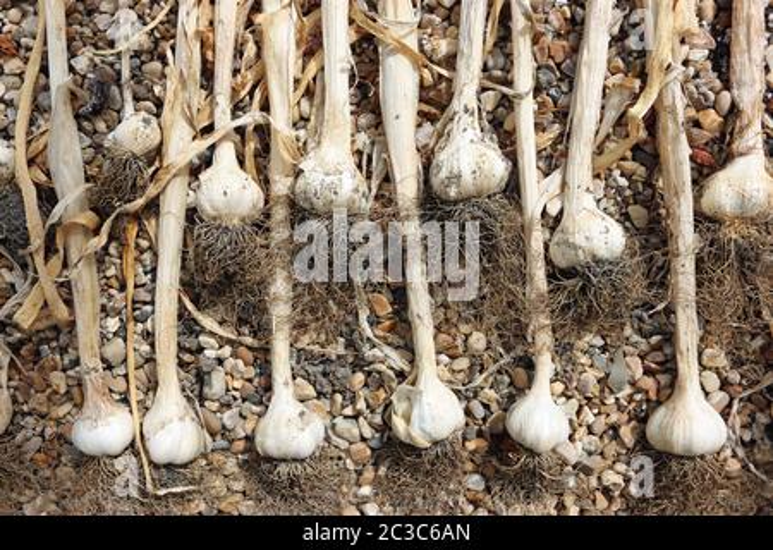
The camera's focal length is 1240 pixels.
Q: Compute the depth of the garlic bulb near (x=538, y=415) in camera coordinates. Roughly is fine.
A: 33 inches
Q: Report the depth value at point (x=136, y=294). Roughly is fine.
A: 35 inches
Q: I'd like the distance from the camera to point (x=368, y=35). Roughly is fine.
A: 35 inches
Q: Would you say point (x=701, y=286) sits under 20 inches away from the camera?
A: No
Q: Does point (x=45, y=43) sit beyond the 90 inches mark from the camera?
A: No
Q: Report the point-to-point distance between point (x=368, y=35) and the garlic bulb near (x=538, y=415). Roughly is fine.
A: 12 inches
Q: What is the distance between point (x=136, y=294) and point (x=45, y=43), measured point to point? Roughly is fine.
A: 8 inches
